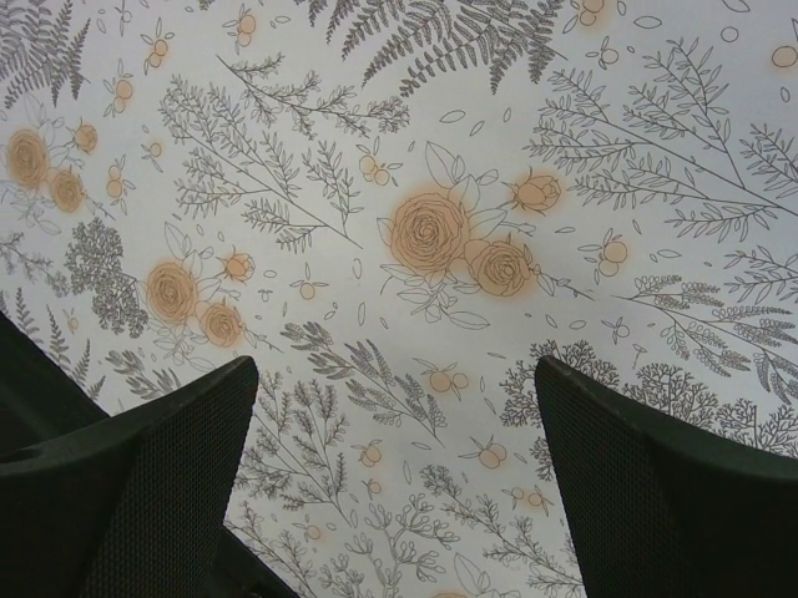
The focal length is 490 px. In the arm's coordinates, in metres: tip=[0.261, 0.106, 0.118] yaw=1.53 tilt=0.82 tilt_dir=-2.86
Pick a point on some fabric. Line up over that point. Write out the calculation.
Fabric: at (392, 199)
Spot straight below the gripper: (464, 321)
Error right in the image ≈ -0.039 m
Error up in the image ≈ 0.061 m
Image right, in the arm's axes = (cos(yaw), sin(yaw)) = (cos(1.53), sin(1.53)) = (0.041, 0.999)
Image up, in the arm's axes = (-sin(yaw), cos(yaw)) = (-0.999, 0.041)
Move = error right × image right + error up × image up = -0.039 × (0.041, 0.999) + 0.061 × (-0.999, 0.041) = (-0.063, -0.036) m
Goal = tip + move = (0.261, 0.106) + (-0.063, -0.036) = (0.198, 0.070) m
Length of the move = √((-0.063)² + (-0.036)²) = 0.073 m
Lined up already (within 0.02 m)? 0.073 ≥ 0.02, so no
